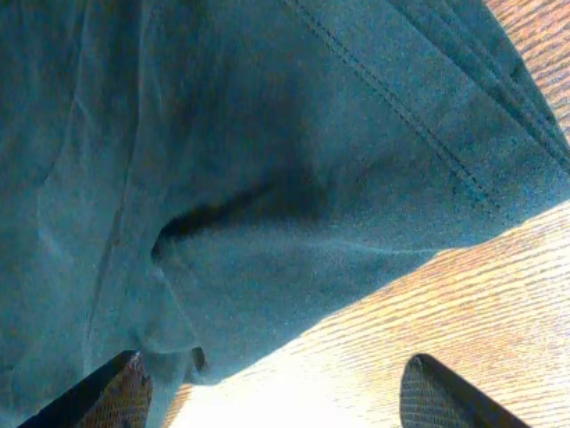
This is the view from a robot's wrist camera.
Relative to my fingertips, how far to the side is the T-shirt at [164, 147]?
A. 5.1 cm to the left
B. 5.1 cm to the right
A. 5.1 cm to the left
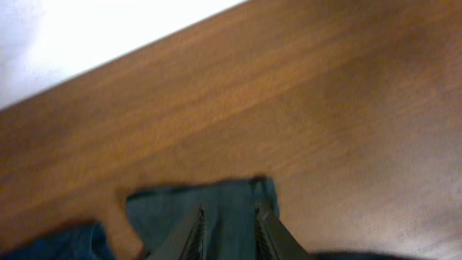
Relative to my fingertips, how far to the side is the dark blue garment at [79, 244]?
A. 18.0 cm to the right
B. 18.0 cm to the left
B. 18.0 cm to the left
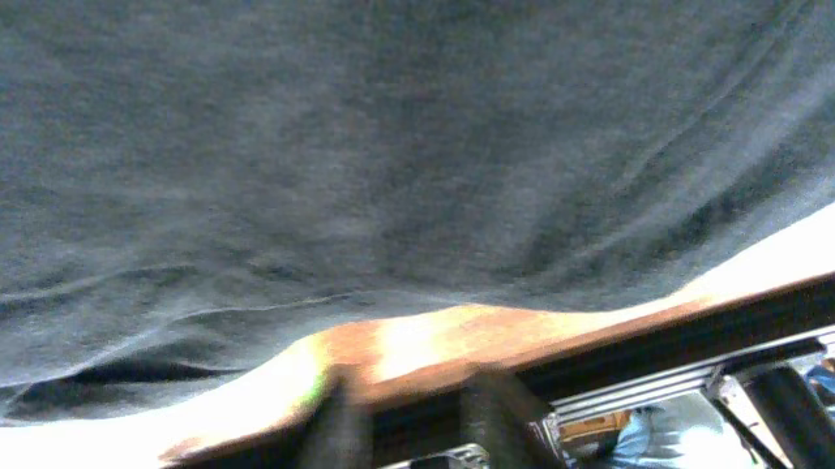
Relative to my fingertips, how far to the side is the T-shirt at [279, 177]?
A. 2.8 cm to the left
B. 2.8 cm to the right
A. 2.8 cm to the left
